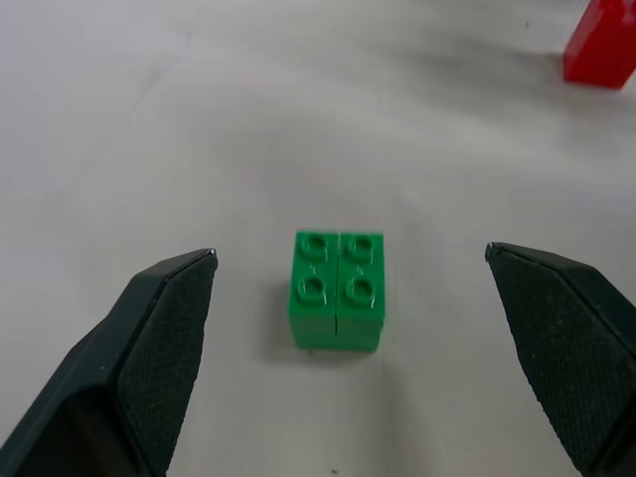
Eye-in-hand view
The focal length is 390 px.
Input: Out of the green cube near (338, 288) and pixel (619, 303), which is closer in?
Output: pixel (619, 303)
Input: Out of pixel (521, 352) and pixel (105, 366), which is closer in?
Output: pixel (105, 366)
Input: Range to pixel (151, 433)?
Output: 0.063m
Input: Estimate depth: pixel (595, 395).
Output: 0.063m
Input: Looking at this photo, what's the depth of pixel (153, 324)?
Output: 0.065m
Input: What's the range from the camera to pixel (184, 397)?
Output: 0.077m
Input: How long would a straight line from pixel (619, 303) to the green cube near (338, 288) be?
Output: 0.080m
